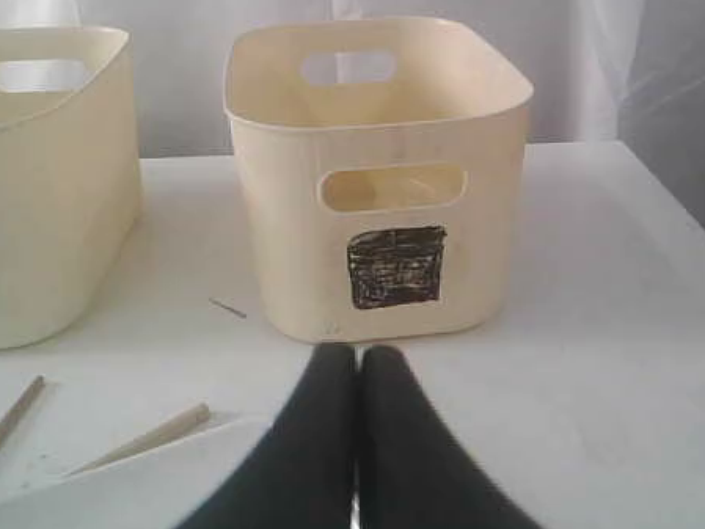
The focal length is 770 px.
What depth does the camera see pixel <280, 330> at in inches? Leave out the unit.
18.5
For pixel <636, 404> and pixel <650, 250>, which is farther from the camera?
pixel <650, 250>
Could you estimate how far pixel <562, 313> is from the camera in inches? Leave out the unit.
19.1
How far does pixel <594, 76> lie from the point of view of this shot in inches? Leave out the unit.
30.5
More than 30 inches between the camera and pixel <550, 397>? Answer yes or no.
No.
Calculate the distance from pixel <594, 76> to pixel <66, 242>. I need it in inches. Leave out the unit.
21.6
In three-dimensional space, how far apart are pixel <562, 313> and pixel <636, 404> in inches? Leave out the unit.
3.4
